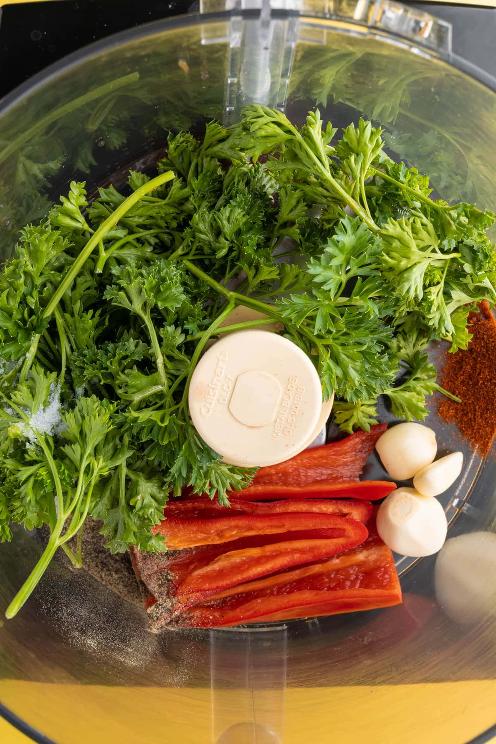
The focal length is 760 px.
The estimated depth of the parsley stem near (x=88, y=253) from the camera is 0.24 metres.
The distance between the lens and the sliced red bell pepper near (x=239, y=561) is 0.28 metres.
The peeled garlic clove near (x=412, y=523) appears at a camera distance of 0.29 metres.
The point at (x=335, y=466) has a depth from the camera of 0.30 metres.
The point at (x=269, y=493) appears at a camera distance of 0.29 metres.
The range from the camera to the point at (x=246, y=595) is 0.29 metres.
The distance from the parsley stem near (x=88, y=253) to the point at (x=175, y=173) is 0.05 metres.
